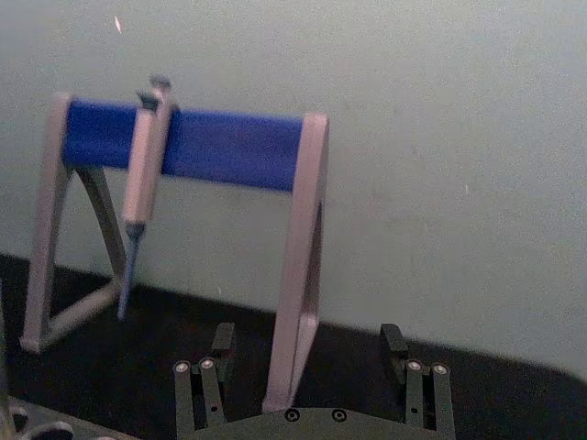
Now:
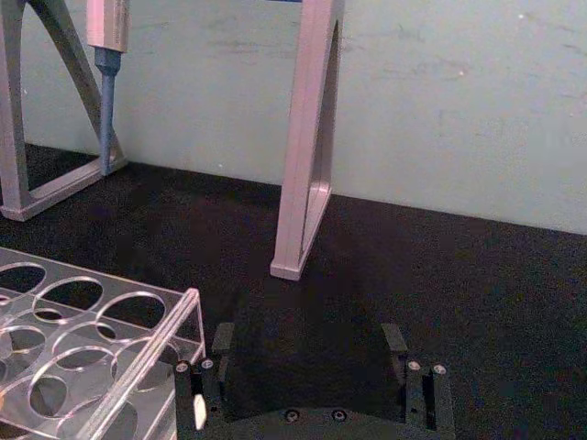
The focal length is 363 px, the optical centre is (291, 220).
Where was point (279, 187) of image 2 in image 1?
[273, 315]
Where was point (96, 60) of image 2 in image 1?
[127, 228]
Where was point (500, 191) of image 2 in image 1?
[471, 322]
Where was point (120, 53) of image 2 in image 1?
[147, 223]
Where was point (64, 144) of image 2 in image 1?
[80, 266]
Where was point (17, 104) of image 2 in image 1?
[54, 251]
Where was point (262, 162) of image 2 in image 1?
[259, 290]
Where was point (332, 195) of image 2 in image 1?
[320, 326]
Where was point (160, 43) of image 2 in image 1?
[175, 191]
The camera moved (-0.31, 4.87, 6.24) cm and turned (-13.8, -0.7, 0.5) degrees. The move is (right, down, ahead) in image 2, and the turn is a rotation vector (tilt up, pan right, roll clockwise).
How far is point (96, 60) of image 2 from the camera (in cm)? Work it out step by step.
Match in image 1: (127, 228)
Lens distortion: small
Corrected for the turn = (127, 228) rotated by (13.8, 0.7, -0.5) degrees = (128, 141)
Disparity in y = 141 − 60 = 81 px
Pixels from centre = 141 − 220 = -79 px
Depth = (focal length × move down − pixels from centre × move ahead) ÷ disparity = (363 × 4.87 − (-79) × 6.24) ÷ 81 = (1767.81 − (-492.96)) ÷ 81 = 2260.77 ÷ 81 = 27.9 cm
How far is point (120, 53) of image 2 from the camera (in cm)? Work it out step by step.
Match in image 1: (147, 223)
Lens distortion: small
Corrected for the turn = (147, 223) rotated by (13.8, 0.7, -0.5) degrees = (148, 136)
Disparity in y = 136 − 53 = 83 px
Pixels from centre = 136 − 220 = -84 px
Depth = (focal length × move down − pixels from centre × move ahead) ÷ disparity = (363 × 4.87 − (-84) × 6.24) ÷ 83 = (1767.81 − (-524.16)) ÷ 83 = 2291.97 ÷ 83 = 27.6 cm
